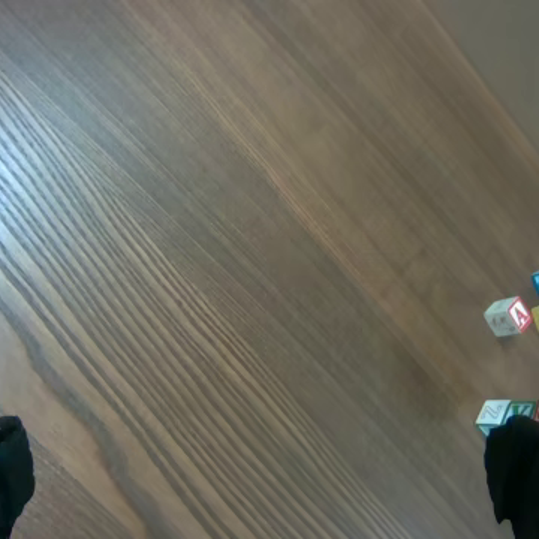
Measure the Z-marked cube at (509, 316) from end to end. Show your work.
Real size ≈ 4.0 cm
Endpoints: (488, 323), (527, 311)
Size in pixels = √((527 - 488)² + (323 - 311)²) = 41 px
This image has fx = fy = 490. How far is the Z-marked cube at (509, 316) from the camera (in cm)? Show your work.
Depth = focal length × real size / size in pixels = 490 × 4.0 / 41 = 47.8 cm
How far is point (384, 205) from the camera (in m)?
0.494
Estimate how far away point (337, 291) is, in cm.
43.9
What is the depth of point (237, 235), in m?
0.407
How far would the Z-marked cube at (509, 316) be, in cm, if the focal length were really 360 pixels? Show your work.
Depth = focal length × real size / size in pixels = 360 × 4.0 / 41 = 35.1 cm
